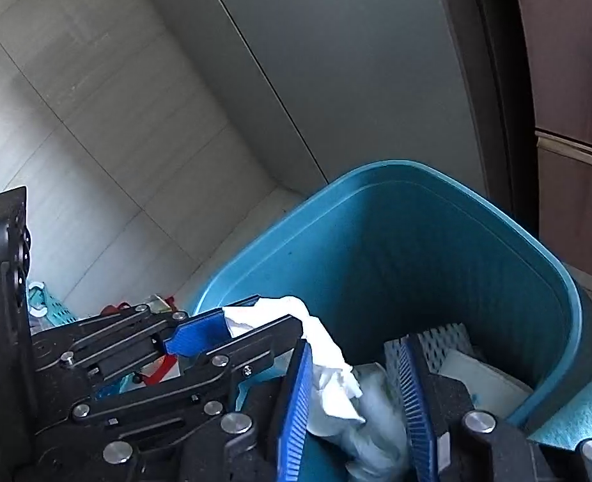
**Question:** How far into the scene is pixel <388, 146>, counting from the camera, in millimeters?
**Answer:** 701 mm.

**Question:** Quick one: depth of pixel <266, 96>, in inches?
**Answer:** 36.2 in.

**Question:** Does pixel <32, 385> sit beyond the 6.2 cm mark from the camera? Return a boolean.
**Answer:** True

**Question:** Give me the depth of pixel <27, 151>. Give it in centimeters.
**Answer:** 94.5 cm.

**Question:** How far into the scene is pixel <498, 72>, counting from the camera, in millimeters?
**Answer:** 463 mm.

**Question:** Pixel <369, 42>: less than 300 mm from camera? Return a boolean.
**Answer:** False

